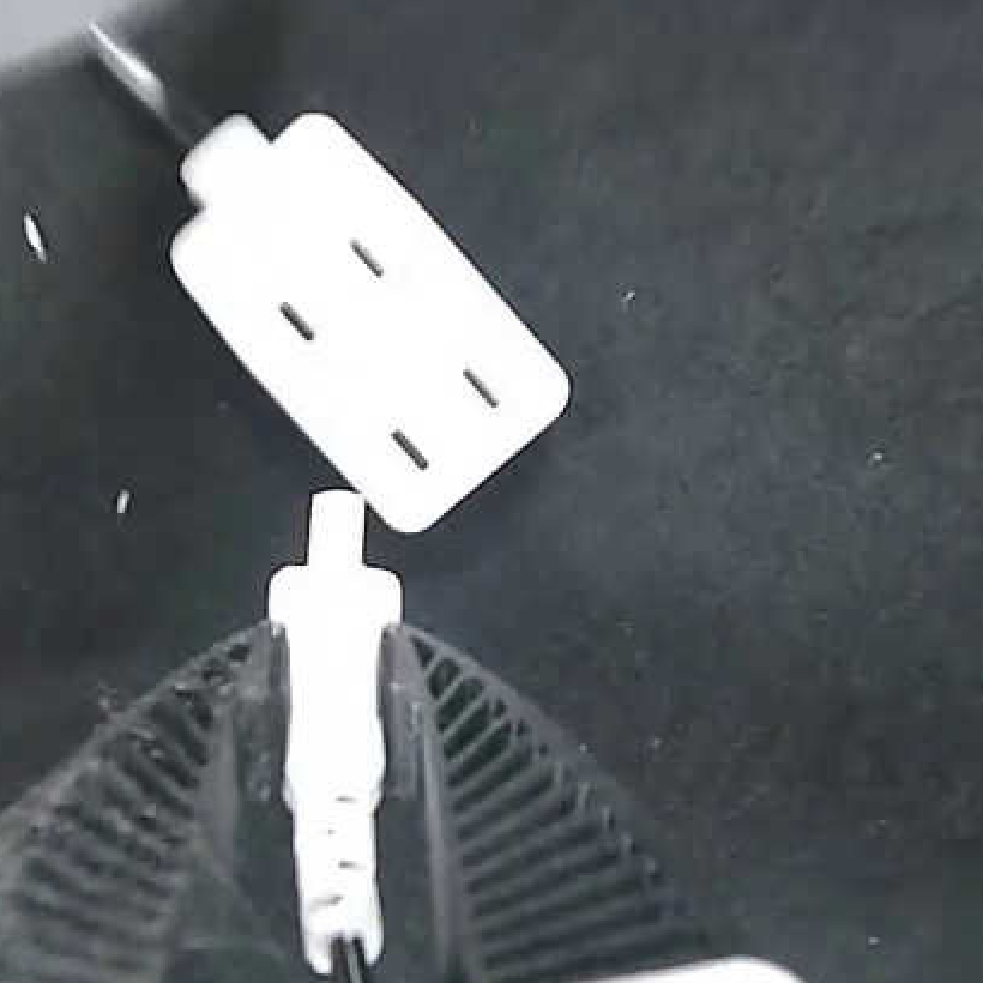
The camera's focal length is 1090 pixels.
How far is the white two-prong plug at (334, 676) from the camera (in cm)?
13.5
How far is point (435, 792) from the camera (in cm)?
10.1
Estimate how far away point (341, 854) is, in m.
0.121
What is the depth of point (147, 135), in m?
0.146
